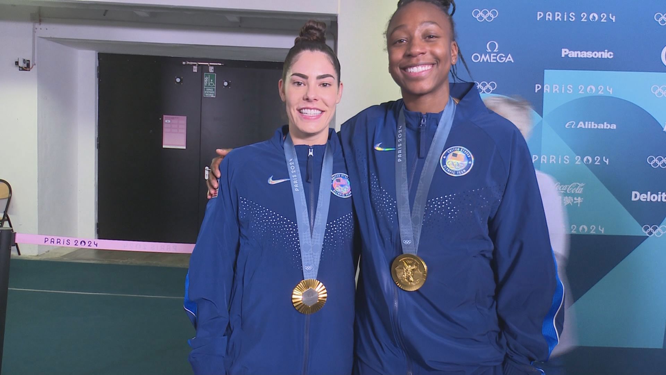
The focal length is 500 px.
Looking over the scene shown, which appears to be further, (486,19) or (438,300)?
(486,19)

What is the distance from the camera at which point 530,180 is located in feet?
4.72

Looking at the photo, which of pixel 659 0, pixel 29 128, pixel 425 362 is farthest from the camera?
pixel 29 128

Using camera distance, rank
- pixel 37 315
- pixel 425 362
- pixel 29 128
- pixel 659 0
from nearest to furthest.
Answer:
1. pixel 425 362
2. pixel 659 0
3. pixel 37 315
4. pixel 29 128

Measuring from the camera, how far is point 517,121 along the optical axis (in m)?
2.92

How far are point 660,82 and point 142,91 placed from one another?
20.1 ft

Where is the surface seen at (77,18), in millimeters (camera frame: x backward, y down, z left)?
(-6086, -2053, 3119)

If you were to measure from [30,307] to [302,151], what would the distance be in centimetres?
394

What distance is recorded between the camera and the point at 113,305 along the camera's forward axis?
4527 millimetres

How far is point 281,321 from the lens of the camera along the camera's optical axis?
4.90 ft

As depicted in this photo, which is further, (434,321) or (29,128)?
(29,128)

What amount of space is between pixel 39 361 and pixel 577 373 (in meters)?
3.46

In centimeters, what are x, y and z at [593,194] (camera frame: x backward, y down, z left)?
(-291, 4, -152)

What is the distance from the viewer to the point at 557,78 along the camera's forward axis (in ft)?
9.57

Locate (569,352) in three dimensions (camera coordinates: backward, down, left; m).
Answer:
(-2.99, 0.99, -1.42)

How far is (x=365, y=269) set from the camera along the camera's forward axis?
1538 mm

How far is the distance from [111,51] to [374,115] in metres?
6.34

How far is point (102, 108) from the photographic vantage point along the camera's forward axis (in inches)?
275

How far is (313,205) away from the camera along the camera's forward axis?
1.57 m

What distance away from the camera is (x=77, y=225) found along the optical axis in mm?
7145

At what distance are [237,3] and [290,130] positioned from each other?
3.51 meters

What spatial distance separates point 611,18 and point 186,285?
274 cm

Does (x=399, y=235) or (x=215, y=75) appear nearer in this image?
(x=399, y=235)
